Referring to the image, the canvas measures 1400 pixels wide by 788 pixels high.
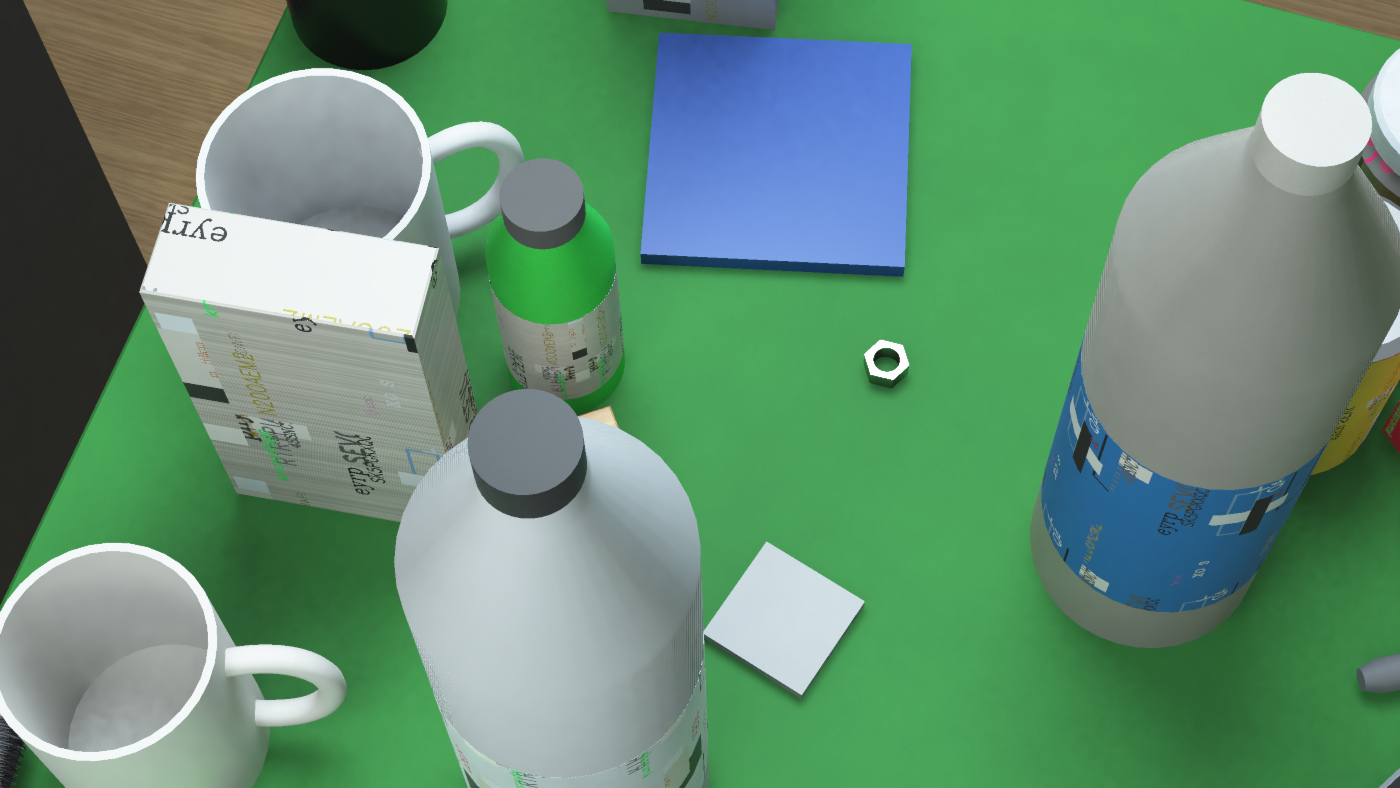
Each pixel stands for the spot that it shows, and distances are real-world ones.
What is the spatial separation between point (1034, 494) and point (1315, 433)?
0.204 m

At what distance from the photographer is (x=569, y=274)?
87.0cm

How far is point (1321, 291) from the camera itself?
68.9cm

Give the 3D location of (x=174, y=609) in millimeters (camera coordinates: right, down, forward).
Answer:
(-193, 79, 881)

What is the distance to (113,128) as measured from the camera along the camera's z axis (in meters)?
1.836

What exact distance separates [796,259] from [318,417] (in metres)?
0.223

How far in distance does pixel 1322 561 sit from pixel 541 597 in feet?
1.323

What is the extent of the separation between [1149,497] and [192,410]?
0.393 meters

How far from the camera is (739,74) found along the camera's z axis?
40.19 inches

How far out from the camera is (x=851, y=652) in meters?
0.919

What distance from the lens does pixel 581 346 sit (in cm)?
91.2

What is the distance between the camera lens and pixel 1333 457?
3.055 feet

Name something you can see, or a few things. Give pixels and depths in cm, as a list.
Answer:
- tile (778,155): 100.4 cm

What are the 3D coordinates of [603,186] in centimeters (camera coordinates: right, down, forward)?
(-4.1, -8.7, 100.8)

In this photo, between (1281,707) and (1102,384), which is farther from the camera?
(1281,707)

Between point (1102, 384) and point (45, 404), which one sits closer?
point (1102, 384)

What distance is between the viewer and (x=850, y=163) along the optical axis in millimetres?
1001

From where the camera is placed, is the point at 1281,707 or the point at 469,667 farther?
the point at 1281,707
